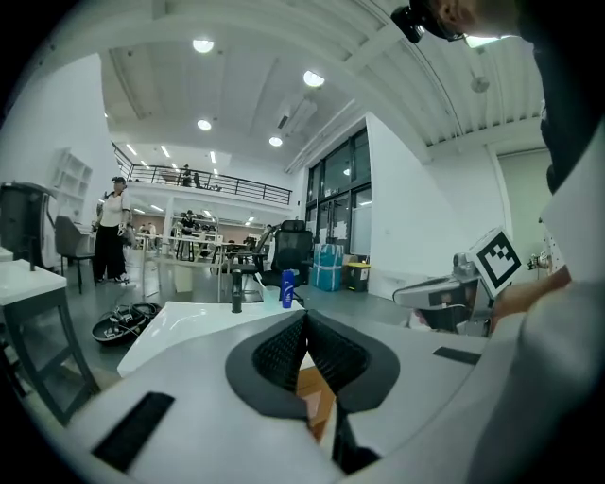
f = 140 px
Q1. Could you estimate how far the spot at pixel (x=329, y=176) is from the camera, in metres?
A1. roughly 4.948 m

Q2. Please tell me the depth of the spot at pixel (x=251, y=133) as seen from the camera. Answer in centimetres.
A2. roughly 482.0 cm

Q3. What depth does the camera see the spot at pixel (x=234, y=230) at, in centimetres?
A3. roughly 650.4 cm

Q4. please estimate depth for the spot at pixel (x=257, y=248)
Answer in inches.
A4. roughly 68.7 in

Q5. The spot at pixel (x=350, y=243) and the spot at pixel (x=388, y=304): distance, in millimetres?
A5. roughly 2044 mm

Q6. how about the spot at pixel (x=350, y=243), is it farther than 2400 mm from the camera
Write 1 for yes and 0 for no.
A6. 1

